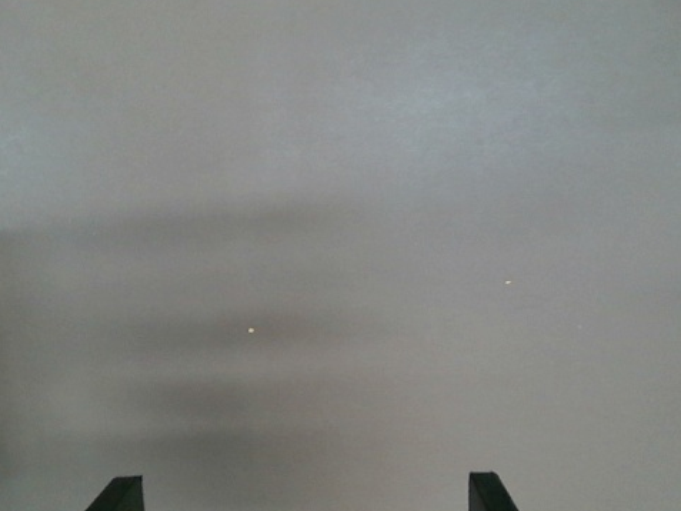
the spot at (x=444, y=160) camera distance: 19.5 inches
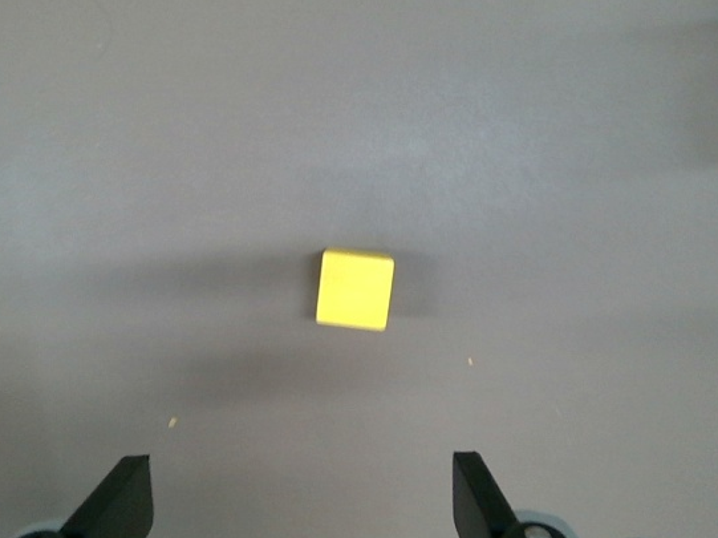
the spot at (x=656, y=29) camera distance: 15.0 inches
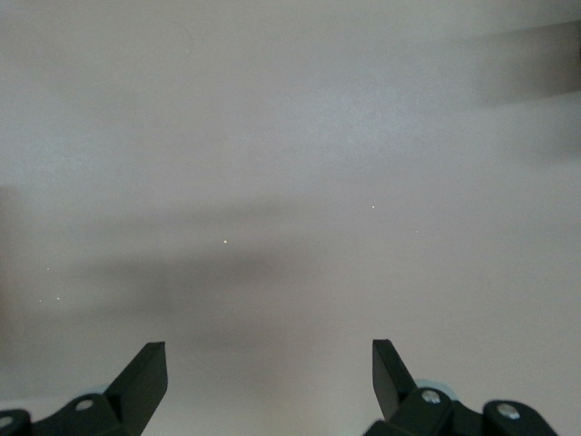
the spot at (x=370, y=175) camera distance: 21.8 inches
